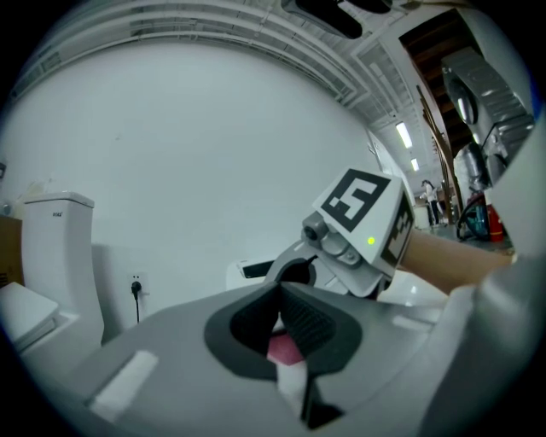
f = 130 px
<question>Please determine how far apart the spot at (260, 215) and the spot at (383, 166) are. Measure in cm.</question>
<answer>258 centimetres</answer>
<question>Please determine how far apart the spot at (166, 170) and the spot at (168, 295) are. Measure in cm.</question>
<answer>50 centimetres</answer>
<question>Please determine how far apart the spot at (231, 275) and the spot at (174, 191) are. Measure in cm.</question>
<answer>41 centimetres</answer>
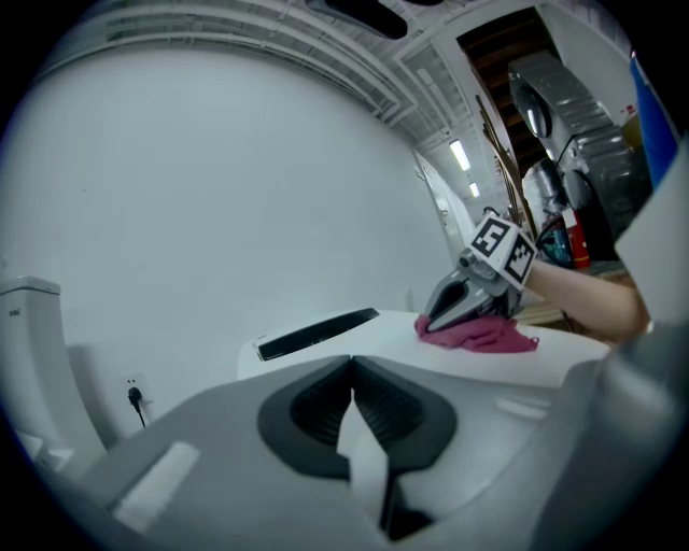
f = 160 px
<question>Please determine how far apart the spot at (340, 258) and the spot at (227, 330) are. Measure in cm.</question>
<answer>51 centimetres</answer>
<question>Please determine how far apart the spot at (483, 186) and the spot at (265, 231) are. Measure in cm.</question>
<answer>594 centimetres</answer>
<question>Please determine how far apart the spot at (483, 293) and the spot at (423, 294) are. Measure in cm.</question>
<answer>105 centimetres</answer>
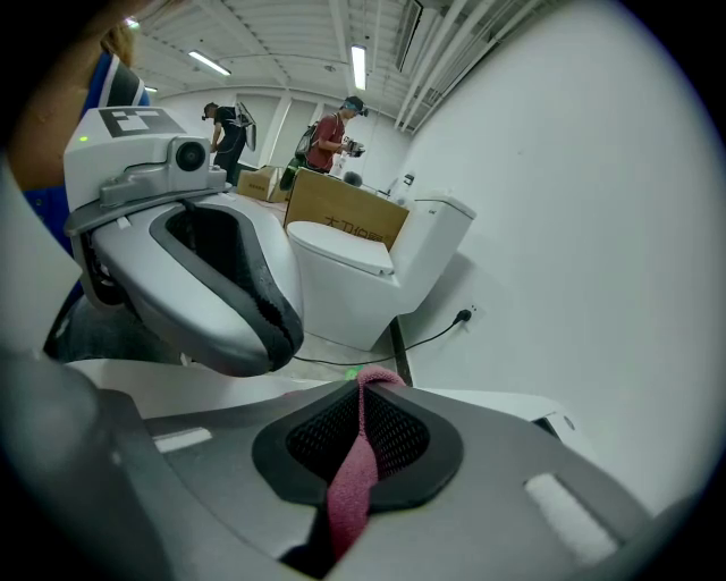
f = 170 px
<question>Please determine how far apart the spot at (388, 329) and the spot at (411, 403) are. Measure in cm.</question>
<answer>94 centimetres</answer>
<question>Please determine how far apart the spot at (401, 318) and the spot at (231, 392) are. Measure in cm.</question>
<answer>92 centimetres</answer>
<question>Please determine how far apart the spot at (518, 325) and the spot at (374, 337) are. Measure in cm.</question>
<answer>53 centimetres</answer>
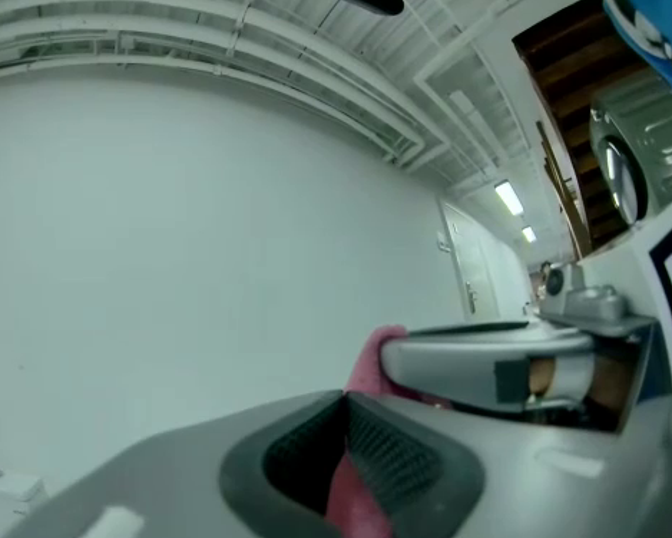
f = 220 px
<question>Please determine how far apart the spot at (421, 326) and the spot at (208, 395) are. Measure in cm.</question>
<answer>135 centimetres</answer>
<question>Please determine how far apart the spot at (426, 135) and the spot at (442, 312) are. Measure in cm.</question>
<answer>157 centimetres</answer>
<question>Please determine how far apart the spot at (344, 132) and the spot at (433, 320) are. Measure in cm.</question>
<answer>167 centimetres</answer>
